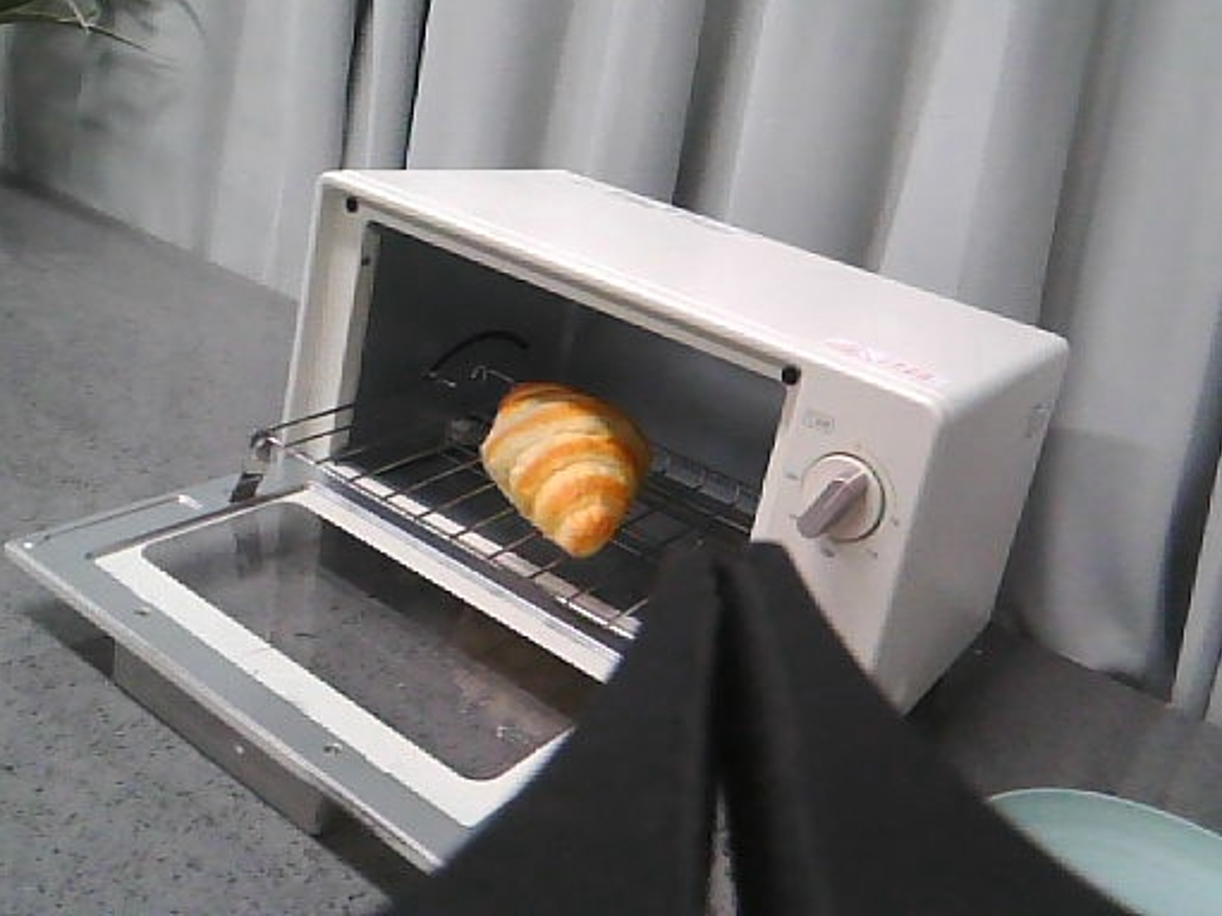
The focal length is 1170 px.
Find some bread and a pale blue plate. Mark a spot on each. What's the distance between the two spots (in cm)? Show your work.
Bread: pixel (567, 460), depth ≈ 57.4 cm
Pale blue plate: pixel (1163, 866), depth ≈ 53.4 cm
Offset across the image ≈ 32.8 cm
Depth offset = 57.4 - 53.4 = 4.0 cm
Straight-line distance = √(offset across the image² + depth offset²) = √(32.8² + 4.0²) = 33.0 cm
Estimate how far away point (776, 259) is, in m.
0.68
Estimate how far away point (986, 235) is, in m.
0.74
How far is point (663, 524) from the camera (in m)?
0.69
